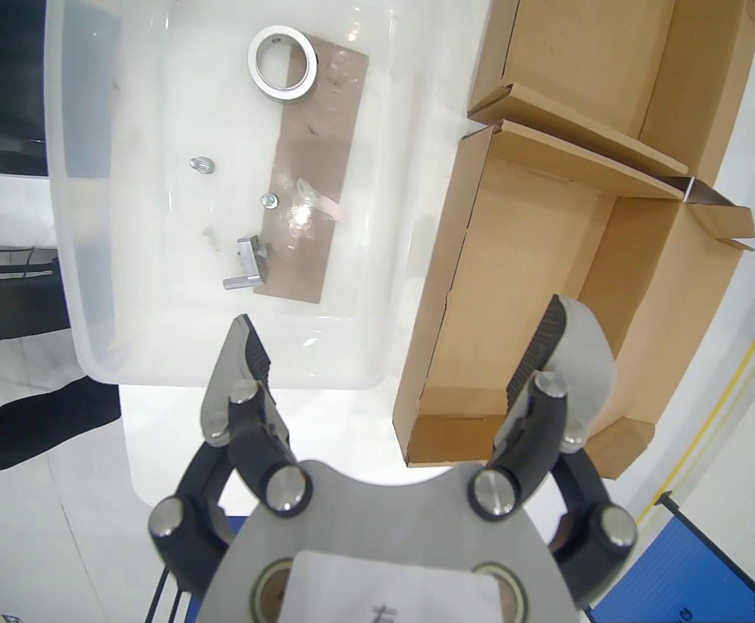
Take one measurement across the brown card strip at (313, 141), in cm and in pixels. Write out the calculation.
Actual span ≈ 21.2 cm
Opposite edges: (283, 296), (333, 44)
Span in the image = √((333 - 283)² + (296 - 44)²) = 257 px
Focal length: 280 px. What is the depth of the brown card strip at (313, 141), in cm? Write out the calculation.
Distance = focal length · actual span / span in the image = 280 · 21.2 / 257 = 23.1 cm
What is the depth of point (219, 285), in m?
0.25
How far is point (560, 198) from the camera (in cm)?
29.3
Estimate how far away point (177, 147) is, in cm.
21.1
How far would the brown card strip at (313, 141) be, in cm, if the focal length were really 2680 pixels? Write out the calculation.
Distance = focal length · actual span / span in the image = 2680 · 21.2 / 257 = 221.1 cm
